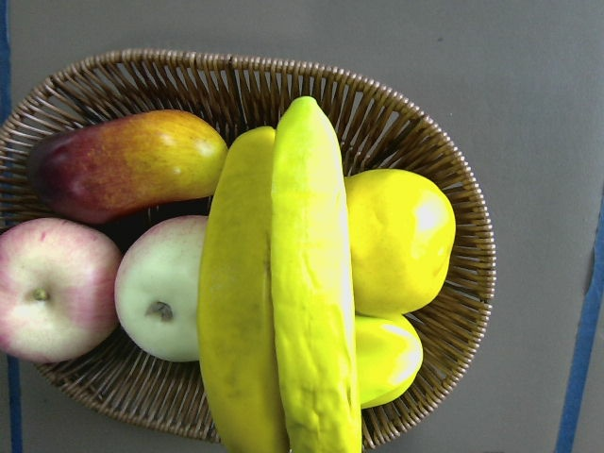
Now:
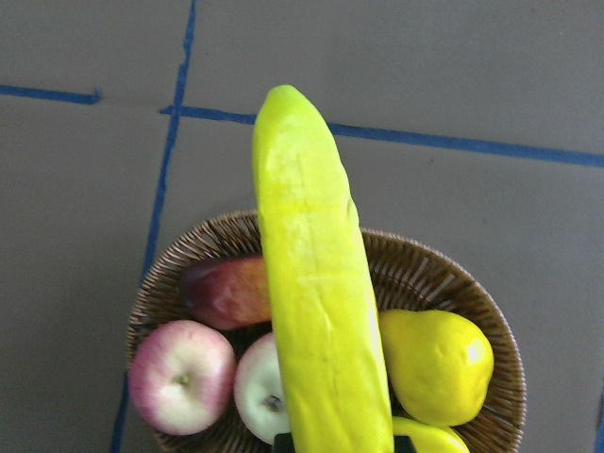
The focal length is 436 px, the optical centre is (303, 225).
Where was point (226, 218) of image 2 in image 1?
[74, 69]
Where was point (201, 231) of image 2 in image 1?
[46, 94]
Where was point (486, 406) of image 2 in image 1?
[446, 280]
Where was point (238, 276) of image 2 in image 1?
[96, 147]
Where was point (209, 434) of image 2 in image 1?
[112, 353]
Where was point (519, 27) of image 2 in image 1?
out of view
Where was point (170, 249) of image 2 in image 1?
[9, 125]
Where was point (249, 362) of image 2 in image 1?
[125, 263]
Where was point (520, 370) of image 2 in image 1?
[488, 229]
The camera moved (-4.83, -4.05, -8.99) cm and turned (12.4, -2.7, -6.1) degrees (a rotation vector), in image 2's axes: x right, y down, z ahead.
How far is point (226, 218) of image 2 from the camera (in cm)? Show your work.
Same point in image 1: (74, 69)
Lens distortion: small
Corrected for the turn = (74, 69) rotated by (-12.4, 2.7, 6.1) degrees = (123, 151)
Parallax in x = 123 - 226 = -103 px
Pixels from centre = 123 - 303 = -180 px
Depth = (focal length * move right - pixels from centre * move ahead) / parallax = (436 * (-4.83) - (-180) * (-8.99)) / (-103) = (-2105.88 - 1618.2) / (-103) = -3724.08 / (-103) = 36.2 cm
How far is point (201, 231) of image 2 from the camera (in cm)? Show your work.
Same point in image 1: (46, 94)
Lens distortion: small
Corrected for the turn = (46, 94) rotated by (-12.4, 2.7, 6.1) degrees = (93, 171)
Parallax in x = 93 - 201 = -108 px
Pixels from centre = 93 - 303 = -210 px
Depth = (focal length * move right - pixels from centre * move ahead) / parallax = (436 * (-4.83) - (-210) * (-8.99)) / (-108) = (-2105.88 - 1887.9) / (-108) = -3993.78 / (-108) = 37.0 cm
